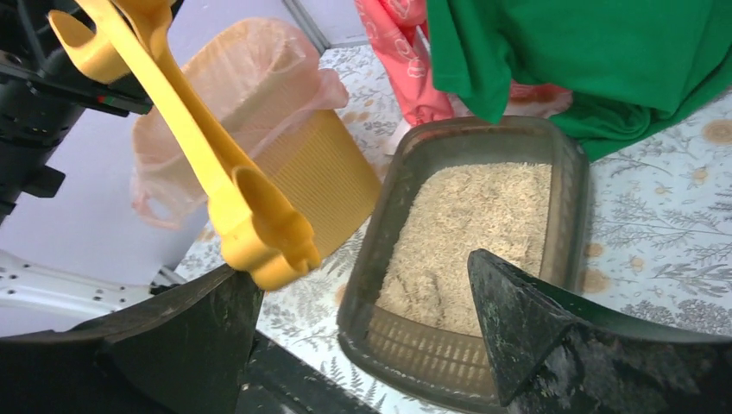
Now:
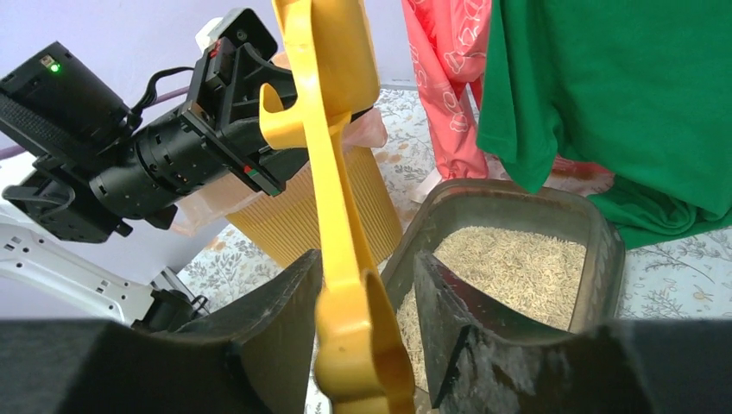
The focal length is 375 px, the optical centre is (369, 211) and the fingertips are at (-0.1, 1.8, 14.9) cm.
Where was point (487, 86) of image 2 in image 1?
[431, 26]
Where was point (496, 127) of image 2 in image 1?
[447, 65]
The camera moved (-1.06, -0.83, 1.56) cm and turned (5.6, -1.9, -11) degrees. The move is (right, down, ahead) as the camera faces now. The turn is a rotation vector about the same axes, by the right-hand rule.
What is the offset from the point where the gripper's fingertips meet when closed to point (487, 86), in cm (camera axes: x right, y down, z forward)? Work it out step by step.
Same point in image 1: (431, 26)
Lens distortion: small
Corrected for the turn = (431, 26) rotated by (-5.6, 1.9, 11) degrees = (471, 84)
Parallax in x = 471 − 487 = -16 px
Pixels from centre = 471 − 369 = 102 px
Depth = (focal length × move right − pixels from centre × move ahead) / parallax = (375 × (-1.06) − 102 × 1.56) / (-16) = (-397.5 − 159.12) / (-16) = -556.62 / (-16) = 34.8 cm
Right of the camera = (x − centre x) × depth / focal length = (487 − 369) × 34.8 / 375 = 11.0 cm
Down from the camera = (y − centre y) × depth / focal length = (86 − 211) × 34.8 / 375 = -11.6 cm
Offset = (right, down, depth) − fingertips = (11.0, -11.6, 34.8) − (-0.1, 1.8, 14.9) = (11.1, -13.4, 19.9) cm
Is that point where the fingertips would close? no
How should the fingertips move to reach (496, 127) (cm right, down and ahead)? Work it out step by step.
Same point in image 1: (447, 65)
Lens distortion: small
Corrected for the turn = (447, 65) rotated by (-5.6, 1.9, 11) degrees = (480, 123)
Parallax in x = 480 − 496 = -16 px
Pixels from centre = 480 − 369 = 111 px
Depth = (focal length × move right − pixels from centre × move ahead) / parallax = (375 × (-1.06) − 111 × 1.56) / (-16) = (-397.5 − 173.16) / (-16) = -570.66 / (-16) = 35.7 cm
Right of the camera ≈ 12.2 cm
Down from the camera ≈ -8.1 cm
Offset = (right, down, depth) − fingertips = (12.2, -8.1, 35.7) − (-0.1, 1.8, 14.9) = (12.3, -9.9, 20.8) cm
Is that point where the fingertips would close? no
